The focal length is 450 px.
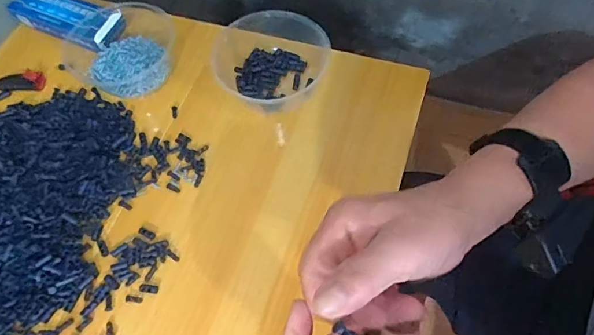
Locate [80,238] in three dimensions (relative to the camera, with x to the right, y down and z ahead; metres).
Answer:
(-0.233, 0.077, 0.504)

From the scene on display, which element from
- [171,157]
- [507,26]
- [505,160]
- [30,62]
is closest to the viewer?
[505,160]

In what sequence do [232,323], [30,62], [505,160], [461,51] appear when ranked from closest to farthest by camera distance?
1. [505,160]
2. [232,323]
3. [30,62]
4. [461,51]

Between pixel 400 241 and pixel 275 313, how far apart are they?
0.252 meters

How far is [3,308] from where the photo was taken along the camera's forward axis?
46.9cm

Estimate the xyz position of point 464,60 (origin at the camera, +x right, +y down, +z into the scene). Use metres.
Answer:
(0.397, -0.252, 1.030)

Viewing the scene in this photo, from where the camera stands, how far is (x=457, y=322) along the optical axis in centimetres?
50.0

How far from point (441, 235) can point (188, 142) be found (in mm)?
380

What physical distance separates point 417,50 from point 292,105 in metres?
0.587

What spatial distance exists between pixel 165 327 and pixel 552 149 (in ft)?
1.268

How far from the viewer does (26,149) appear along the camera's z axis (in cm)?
53.5

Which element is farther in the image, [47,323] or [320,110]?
[320,110]

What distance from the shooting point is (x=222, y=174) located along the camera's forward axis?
533 mm

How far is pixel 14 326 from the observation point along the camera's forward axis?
1.532 feet

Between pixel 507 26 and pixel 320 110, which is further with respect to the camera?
pixel 507 26

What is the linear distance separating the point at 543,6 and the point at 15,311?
37.50 inches

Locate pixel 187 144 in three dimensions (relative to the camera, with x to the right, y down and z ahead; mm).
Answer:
(-132, -28, 556)

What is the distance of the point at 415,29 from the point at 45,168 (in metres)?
0.785

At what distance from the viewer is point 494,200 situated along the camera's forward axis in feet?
0.890

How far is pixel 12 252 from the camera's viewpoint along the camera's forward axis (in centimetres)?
48.1

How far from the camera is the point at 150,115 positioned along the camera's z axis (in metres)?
0.582

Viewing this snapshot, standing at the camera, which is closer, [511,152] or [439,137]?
[511,152]

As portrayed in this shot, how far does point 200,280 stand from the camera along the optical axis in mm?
475
